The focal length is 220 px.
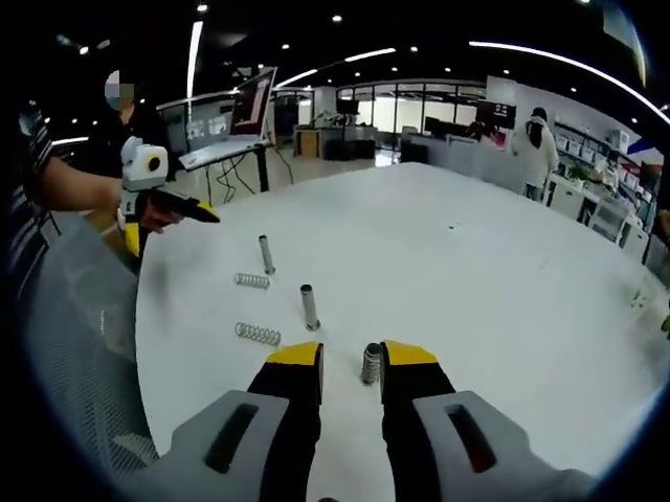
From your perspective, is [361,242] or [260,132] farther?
[260,132]

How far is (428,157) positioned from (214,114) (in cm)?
510.3

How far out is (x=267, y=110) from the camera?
0.541m

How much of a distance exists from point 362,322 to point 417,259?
158mm

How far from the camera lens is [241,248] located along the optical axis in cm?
37.6

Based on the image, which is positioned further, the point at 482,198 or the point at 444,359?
the point at 482,198

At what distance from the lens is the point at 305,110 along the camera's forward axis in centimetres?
520.8

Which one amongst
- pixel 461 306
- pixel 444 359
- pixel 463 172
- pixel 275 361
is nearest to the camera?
pixel 275 361

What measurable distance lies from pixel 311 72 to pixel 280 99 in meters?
1.136

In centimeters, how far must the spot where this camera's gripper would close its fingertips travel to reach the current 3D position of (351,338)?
10.4

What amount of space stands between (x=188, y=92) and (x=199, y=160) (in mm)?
5764

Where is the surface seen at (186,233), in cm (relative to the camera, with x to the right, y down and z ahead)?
(-37.2, -3.2, 43.1)

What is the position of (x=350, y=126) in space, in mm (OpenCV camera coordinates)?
(156, -2867, 4691)

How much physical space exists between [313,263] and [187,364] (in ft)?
0.767

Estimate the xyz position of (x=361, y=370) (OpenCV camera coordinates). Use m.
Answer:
(0.017, 0.118, 0.188)

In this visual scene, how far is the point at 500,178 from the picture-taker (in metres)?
0.836

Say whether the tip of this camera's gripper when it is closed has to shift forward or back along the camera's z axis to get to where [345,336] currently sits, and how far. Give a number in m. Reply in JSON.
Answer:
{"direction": "forward", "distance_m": 0.100}

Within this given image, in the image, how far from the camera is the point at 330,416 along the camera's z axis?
0.483 feet

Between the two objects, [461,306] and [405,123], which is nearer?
[461,306]

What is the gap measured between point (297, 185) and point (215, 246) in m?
0.396

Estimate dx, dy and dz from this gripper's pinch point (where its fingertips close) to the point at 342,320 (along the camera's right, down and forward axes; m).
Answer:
(-0.005, 0.022, 0.119)

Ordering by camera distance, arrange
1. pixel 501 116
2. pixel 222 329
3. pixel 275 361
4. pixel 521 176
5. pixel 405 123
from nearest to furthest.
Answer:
pixel 275 361 < pixel 222 329 < pixel 521 176 < pixel 501 116 < pixel 405 123

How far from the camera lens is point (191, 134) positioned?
3.912 metres

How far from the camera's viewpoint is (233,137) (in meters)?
0.721

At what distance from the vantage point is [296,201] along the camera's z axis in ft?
1.897

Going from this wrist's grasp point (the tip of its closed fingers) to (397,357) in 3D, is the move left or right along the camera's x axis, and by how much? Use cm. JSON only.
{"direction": "right", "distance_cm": 2.0}

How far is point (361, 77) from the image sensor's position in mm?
4823
